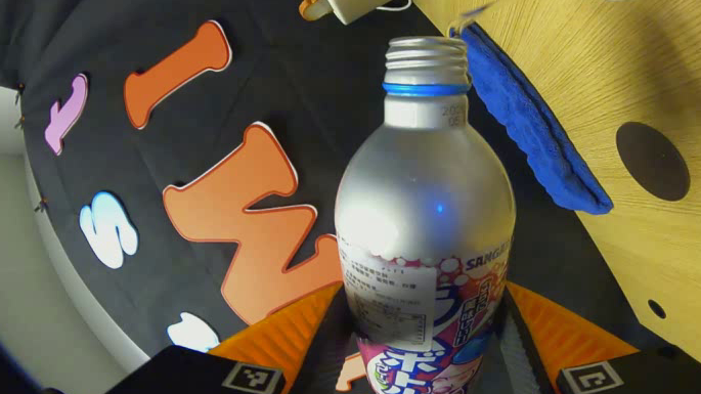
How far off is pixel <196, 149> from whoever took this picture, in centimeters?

Depth: 64.1 cm.

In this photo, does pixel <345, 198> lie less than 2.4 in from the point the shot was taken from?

no

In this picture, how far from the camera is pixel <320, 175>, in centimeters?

The depth is 57.5 cm.

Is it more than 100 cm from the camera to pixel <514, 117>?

no

